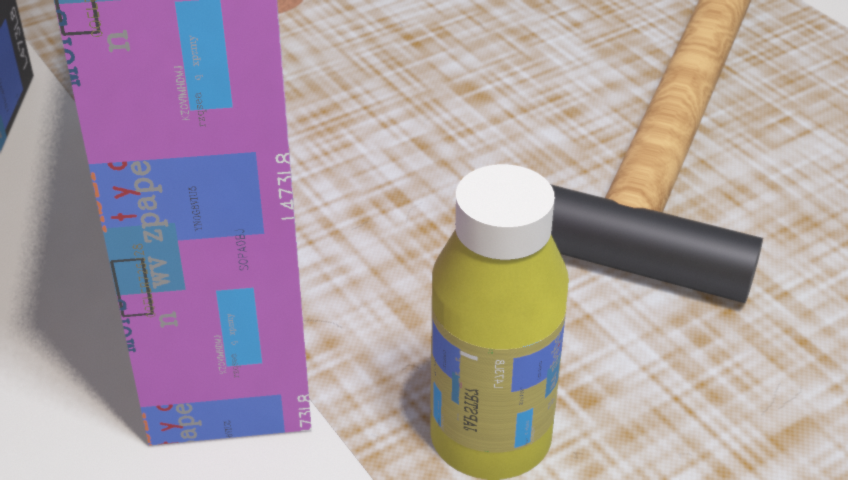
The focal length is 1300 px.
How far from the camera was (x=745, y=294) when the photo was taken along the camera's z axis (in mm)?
506

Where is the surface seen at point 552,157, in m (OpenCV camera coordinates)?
(0.058, -0.038, 0.589)

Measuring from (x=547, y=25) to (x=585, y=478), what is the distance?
0.294m

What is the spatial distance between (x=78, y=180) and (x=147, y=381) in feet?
0.545

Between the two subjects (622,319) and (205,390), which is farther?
(622,319)

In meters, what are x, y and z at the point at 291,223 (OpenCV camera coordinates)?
(-0.041, -0.005, 0.402)

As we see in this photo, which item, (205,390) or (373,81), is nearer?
(205,390)

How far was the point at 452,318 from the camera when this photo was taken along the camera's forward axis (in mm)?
409

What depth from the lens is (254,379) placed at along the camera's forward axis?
446mm

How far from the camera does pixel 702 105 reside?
1.931ft

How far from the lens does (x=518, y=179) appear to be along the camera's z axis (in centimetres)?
40.1

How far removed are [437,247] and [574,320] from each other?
0.226ft

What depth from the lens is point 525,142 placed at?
59.8cm

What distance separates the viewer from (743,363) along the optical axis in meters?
0.494

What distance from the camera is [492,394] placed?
0.423 meters

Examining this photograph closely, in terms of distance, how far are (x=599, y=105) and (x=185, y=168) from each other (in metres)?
0.286

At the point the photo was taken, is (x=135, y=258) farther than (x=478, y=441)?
No
